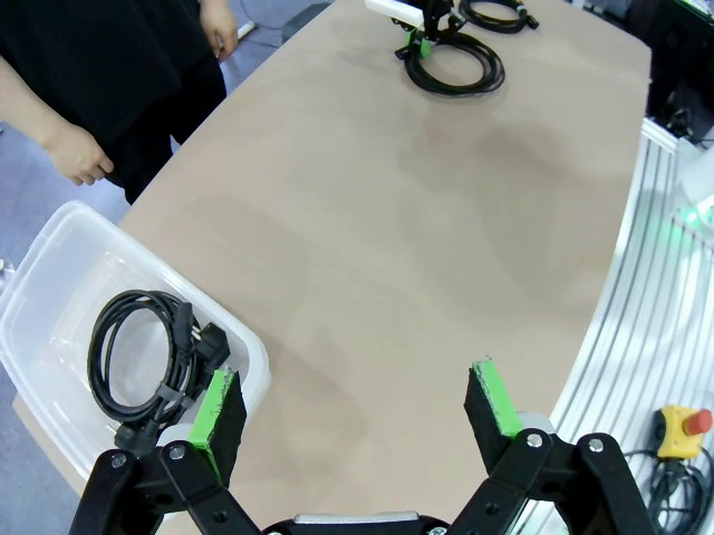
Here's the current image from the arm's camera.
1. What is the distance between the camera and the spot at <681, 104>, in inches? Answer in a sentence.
Measured from the camera, the spot at <681, 104> is 55.6 inches away.
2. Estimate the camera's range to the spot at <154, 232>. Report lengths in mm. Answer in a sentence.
The range from the camera to the spot at <154, 232> is 494 millimetres.
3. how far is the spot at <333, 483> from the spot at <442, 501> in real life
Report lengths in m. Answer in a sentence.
The direct distance between the spot at <442, 501> and the spot at <333, 483> works out to 0.115 metres.
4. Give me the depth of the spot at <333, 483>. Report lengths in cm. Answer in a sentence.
The spot at <333, 483> lies at roughly 37.8 centimetres from the camera.
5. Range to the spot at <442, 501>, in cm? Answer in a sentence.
The distance from the camera to the spot at <442, 501> is 36.5 centimetres.
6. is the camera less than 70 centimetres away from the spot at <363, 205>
Yes.
